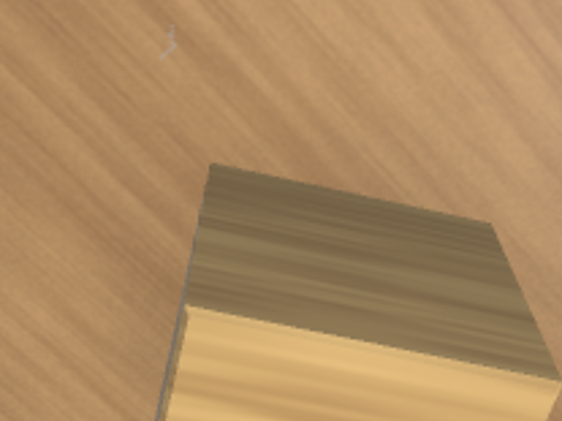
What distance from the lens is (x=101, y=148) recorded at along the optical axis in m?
0.12

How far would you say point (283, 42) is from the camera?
0.367 ft

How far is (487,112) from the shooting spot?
115 mm

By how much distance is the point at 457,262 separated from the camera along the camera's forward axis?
0.11 m

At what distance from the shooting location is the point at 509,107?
0.12m

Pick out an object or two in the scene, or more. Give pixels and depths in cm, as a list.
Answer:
- cube [338,414]: 9.0 cm

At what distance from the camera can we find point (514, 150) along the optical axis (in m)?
0.12

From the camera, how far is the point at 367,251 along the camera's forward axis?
0.10 metres
